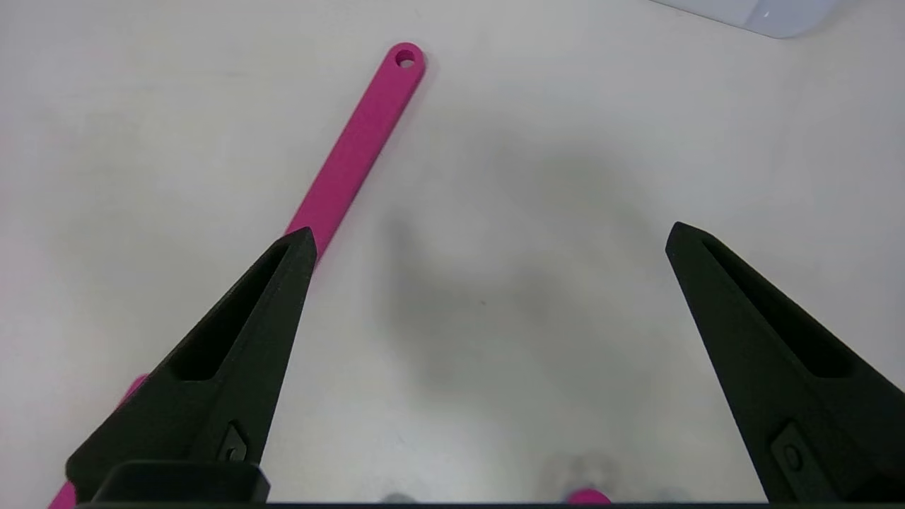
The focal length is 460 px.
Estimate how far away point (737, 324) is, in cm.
9.3
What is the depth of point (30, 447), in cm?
19.5
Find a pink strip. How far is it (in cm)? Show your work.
Location: (400, 71)
Endpoints: (339, 136), (376, 157)
Apparent size = √((376 - 339)² + (157 - 136)²) = 43 px
True size ≈ 1.9 cm
Distance = focal length × true size / apparent size = 460 × 1.9 / 43 = 20.3 cm
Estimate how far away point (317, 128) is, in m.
0.214
